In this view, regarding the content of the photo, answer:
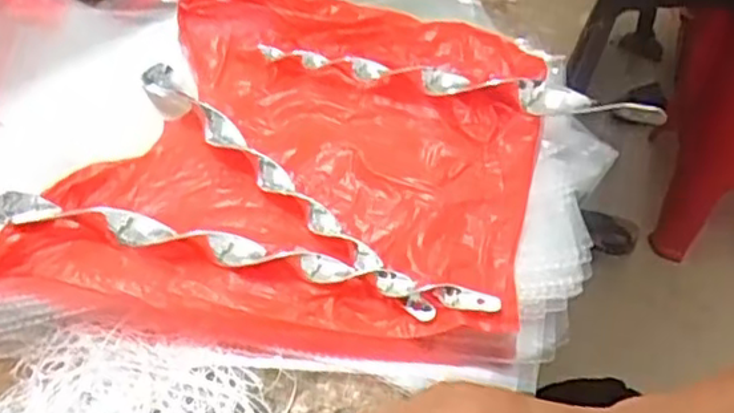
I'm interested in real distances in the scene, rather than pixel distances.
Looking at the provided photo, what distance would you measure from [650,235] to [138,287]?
124.2cm

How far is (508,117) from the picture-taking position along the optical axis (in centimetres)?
46.9

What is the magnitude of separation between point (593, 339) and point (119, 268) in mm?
999

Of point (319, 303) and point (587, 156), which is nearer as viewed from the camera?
point (319, 303)

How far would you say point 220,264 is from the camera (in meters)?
0.403

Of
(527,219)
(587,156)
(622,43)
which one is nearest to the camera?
(527,219)

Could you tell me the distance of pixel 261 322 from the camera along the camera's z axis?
0.372 meters

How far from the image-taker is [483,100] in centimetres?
47.7

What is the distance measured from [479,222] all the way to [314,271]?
0.302 feet

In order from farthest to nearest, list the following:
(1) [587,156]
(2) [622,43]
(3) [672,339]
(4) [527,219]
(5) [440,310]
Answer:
(2) [622,43] → (3) [672,339] → (1) [587,156] → (4) [527,219] → (5) [440,310]

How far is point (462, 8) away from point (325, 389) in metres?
0.351

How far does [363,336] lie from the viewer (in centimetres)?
36.7

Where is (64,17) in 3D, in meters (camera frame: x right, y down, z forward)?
(-0.218, -0.136, 0.546)

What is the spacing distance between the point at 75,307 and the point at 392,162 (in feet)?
0.633

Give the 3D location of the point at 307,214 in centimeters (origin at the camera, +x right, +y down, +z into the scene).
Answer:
(-3.3, 0.4, 42.1)

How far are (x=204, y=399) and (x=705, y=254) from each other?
3.894 feet

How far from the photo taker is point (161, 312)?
38.3 centimetres

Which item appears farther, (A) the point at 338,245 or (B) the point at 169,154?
(B) the point at 169,154

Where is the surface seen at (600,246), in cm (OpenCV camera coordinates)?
(43.2, 7.4, 141.4)

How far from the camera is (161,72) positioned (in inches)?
20.29

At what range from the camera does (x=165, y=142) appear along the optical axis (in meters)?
0.491

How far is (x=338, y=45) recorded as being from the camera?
0.561m
